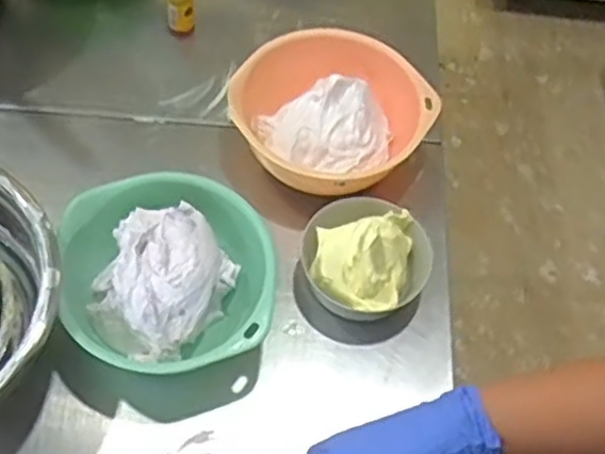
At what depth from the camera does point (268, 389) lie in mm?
674

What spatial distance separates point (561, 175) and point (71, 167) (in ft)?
4.161

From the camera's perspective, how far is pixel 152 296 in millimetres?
620

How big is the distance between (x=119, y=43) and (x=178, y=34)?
0.225 ft

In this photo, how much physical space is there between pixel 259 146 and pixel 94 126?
0.670ft

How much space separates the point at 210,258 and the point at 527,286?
104.5 cm

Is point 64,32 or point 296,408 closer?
point 296,408

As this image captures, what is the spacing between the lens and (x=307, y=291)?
0.715 meters

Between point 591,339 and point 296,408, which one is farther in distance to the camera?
point 591,339

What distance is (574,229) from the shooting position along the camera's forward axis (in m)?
1.652

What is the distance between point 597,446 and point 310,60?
50.2 cm

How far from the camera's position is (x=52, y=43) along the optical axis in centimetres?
87.6

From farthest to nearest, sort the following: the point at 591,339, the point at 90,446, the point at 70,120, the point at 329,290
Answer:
the point at 591,339, the point at 70,120, the point at 329,290, the point at 90,446

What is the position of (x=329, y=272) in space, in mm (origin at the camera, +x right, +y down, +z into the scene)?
(24, 40, 679)

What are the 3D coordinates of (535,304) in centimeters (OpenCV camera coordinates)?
(45.5, 15.2, 153.5)

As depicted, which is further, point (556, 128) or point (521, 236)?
point (556, 128)

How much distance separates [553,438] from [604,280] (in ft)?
4.061

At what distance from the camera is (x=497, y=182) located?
1.668 metres

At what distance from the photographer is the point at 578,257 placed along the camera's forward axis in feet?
5.279

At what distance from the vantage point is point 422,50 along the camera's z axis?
0.903 meters

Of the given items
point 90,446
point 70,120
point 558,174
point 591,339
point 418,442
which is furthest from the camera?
point 558,174

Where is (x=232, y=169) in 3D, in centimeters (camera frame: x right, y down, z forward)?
(-7.1, -5.8, 78.3)

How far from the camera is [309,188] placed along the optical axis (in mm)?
739
